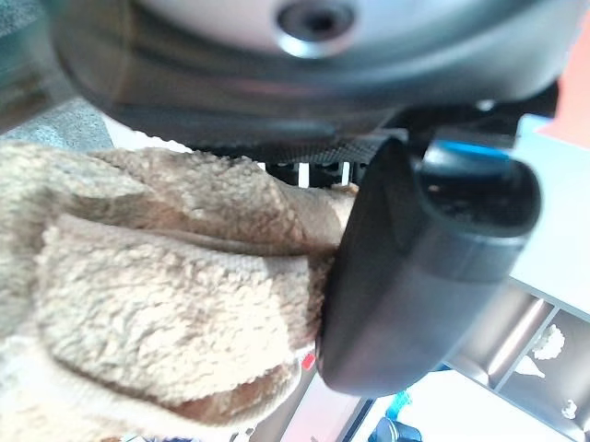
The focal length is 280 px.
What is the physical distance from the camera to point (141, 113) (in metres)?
0.06

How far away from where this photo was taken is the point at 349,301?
72 mm

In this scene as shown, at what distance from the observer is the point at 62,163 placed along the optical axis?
2.85 inches

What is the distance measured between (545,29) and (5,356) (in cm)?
12.0

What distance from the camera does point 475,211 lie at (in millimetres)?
51

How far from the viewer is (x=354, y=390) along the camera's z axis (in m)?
0.08

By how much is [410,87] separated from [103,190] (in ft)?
0.25

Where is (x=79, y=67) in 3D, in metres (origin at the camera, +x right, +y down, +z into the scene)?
(-0.044, -0.032, 0.053)

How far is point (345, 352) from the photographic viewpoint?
0.251ft

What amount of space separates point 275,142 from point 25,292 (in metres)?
0.07

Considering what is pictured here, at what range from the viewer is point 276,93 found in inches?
2.19

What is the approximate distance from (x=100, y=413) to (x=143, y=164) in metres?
0.06

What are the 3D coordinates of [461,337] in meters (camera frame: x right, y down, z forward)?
(0.036, 0.024, 0.065)

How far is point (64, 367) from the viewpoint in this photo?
0.07 m

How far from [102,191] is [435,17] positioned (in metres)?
0.08

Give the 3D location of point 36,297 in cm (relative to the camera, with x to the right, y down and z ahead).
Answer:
(-6.4, 1.5, 6.5)

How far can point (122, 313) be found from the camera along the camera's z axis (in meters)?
0.07

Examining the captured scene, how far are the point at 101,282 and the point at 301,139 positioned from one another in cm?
6.1

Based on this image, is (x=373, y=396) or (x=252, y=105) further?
(x=373, y=396)
